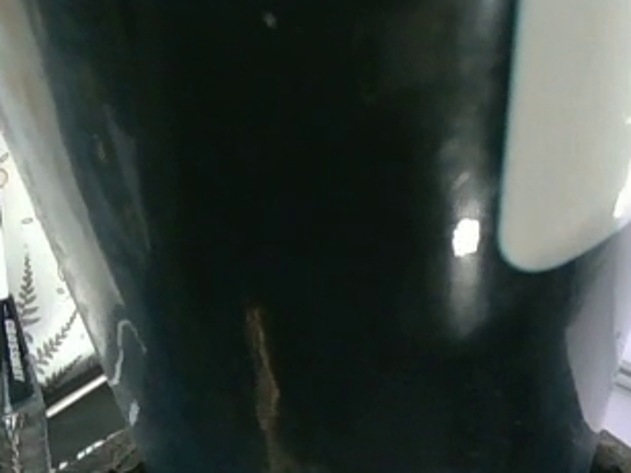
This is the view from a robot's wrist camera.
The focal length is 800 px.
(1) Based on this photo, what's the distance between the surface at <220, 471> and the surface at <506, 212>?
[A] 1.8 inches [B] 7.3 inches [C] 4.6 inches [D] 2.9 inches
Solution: A
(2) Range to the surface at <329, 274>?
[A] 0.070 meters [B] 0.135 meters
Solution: A
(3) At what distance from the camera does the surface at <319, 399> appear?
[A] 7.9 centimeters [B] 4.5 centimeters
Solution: A
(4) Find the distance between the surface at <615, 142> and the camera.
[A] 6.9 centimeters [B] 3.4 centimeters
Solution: A
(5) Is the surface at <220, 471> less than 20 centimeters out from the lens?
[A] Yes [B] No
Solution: A
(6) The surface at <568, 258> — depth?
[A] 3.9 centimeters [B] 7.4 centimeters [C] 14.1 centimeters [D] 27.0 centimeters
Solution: B
